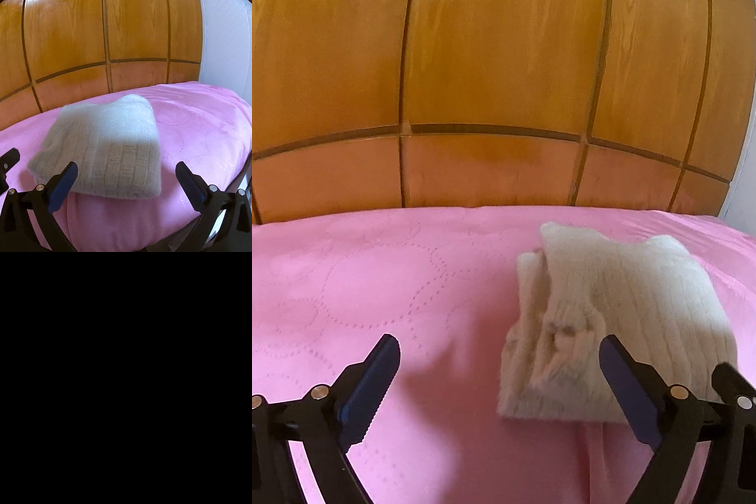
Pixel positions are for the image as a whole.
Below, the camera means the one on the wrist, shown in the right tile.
Tell me: the pink bedspread at (328,290) or the cream knit garment at (624,323), which is nearer the camera?
Answer:
cream knit garment
Tell me: pixel (530,69) or pixel (417,314), which is nearer the camera?
Answer:
pixel (417,314)
Tell me: pixel (313,185) or pixel (706,184), which is nearer the camera?
Answer:
pixel (313,185)
Tell me: pixel (659,80) or pixel (325,109), which is nearer the camera?
Answer:
pixel (325,109)
How far does pixel (402,148) lie from the point of view of this shot, in centimeters? Leave out the unit.
Answer:
47.9
If you stretched a string from the cream knit garment at (624,323) straight to the pink bedspread at (328,290), how long would it be, in centimeters? Leave out the unit.
Answer:
34.2
